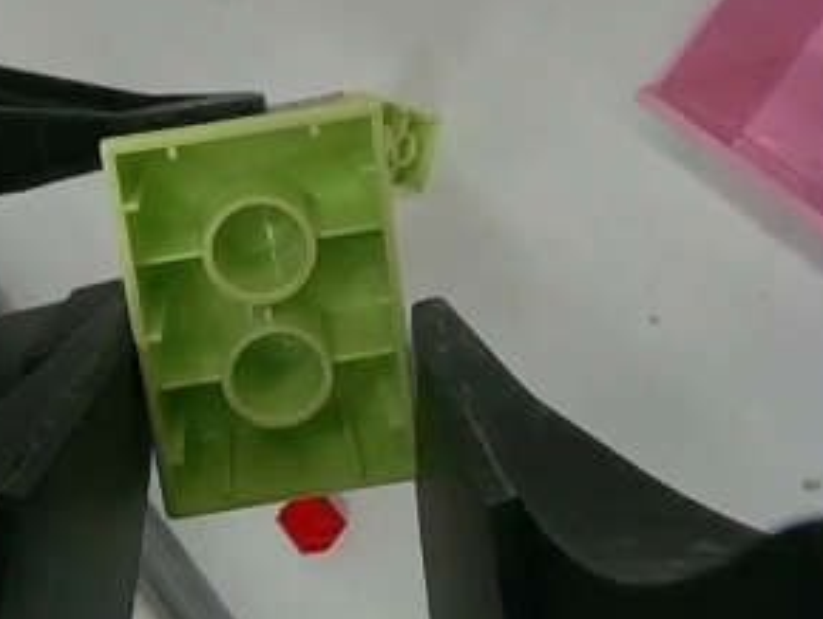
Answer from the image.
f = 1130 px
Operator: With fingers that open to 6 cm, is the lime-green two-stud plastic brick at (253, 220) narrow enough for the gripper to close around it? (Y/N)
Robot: Y.
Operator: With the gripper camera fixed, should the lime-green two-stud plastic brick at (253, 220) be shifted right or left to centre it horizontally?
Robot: Right.
